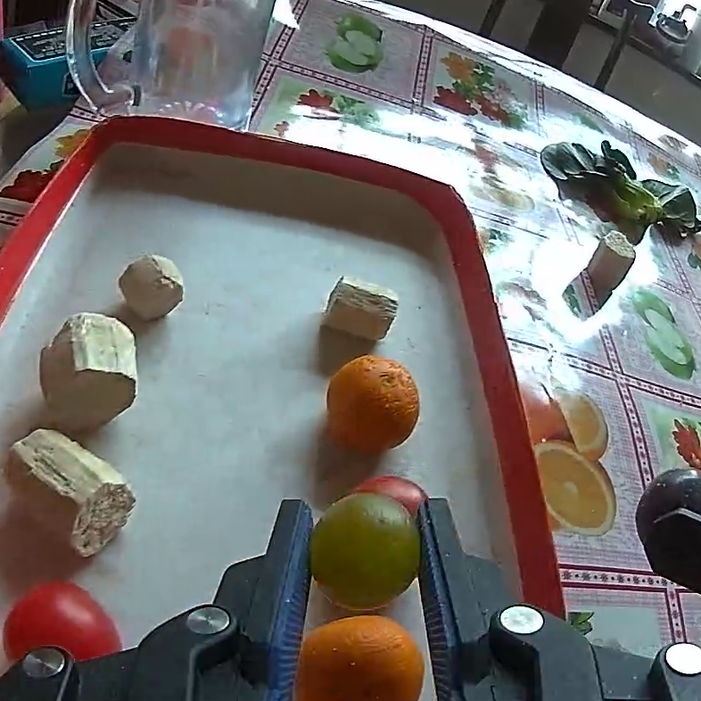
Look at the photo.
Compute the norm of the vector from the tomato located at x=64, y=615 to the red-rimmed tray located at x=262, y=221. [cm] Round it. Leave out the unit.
21
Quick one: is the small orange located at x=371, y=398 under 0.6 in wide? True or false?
False
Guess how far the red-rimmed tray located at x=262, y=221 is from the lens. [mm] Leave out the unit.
274
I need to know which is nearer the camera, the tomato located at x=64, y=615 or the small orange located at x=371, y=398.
tomato
